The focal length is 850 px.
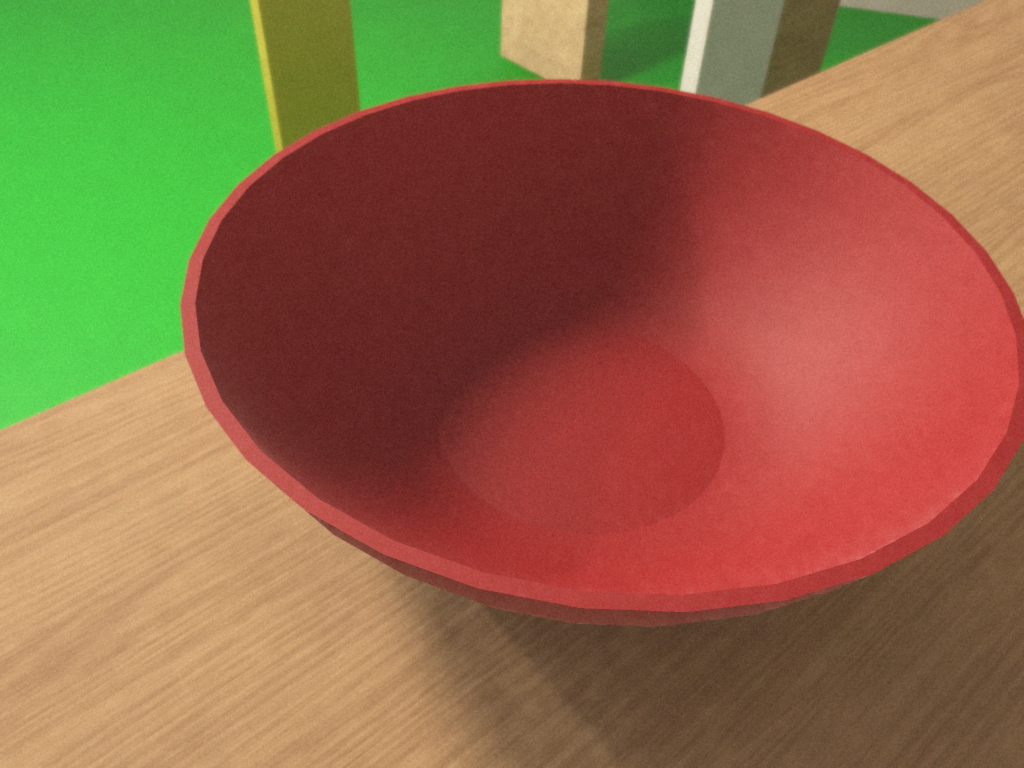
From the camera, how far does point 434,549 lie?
18.2cm

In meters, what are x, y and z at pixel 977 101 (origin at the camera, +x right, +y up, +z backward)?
(0.213, 0.129, -0.391)

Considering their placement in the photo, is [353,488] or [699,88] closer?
[353,488]

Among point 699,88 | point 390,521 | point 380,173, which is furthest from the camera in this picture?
point 699,88

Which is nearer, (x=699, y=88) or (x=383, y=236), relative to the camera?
(x=383, y=236)

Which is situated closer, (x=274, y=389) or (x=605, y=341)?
(x=274, y=389)

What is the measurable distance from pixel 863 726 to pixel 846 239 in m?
0.127

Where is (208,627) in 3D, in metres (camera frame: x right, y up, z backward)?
(-0.067, -0.053, -0.188)

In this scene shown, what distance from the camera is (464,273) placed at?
0.261 m

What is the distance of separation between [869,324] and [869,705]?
9.6cm

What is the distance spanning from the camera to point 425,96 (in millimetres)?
250

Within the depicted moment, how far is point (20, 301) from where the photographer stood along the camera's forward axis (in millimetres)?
1426

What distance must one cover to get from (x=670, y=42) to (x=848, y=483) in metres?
2.328

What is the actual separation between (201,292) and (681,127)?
0.499 ft

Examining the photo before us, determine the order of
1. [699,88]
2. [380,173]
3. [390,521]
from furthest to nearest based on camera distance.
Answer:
[699,88] → [380,173] → [390,521]

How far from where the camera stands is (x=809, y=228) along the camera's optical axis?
0.800 ft

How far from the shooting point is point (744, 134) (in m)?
0.252

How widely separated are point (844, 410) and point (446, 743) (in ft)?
0.411

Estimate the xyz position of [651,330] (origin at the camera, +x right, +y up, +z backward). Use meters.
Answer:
(0.042, 0.016, -0.258)

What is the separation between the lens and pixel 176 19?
2.292 meters

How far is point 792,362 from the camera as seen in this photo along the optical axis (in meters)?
0.236

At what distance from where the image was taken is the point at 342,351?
22.7 cm

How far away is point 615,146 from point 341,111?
59.67 inches
